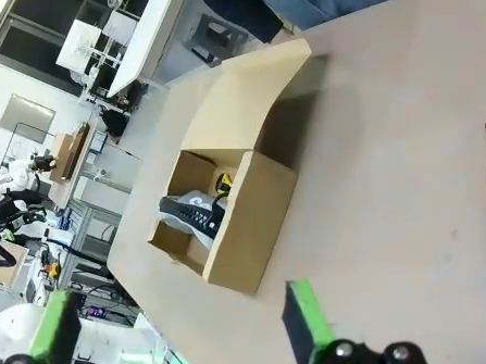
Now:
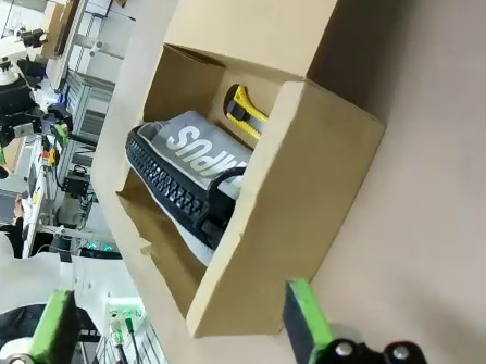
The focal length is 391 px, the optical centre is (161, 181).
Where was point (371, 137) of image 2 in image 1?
[291, 179]
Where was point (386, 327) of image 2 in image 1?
[308, 262]
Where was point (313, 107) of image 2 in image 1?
[258, 162]
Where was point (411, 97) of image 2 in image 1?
[309, 157]
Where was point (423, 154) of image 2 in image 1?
[315, 180]
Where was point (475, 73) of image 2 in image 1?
[336, 138]
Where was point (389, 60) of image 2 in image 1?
[300, 143]
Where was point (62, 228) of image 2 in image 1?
hidden
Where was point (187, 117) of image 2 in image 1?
[194, 193]
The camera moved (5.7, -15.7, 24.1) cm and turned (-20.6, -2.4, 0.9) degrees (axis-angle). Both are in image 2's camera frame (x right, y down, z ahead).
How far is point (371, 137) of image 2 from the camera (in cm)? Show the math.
Match in image 1: (291, 179)
Lens distortion: too large to triangulate
Depth by eye ≈ 23.6 cm
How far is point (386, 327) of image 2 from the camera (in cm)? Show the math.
Match in image 1: (308, 262)
Lens distortion: too large to triangulate
Depth by eye ≈ 20.4 cm
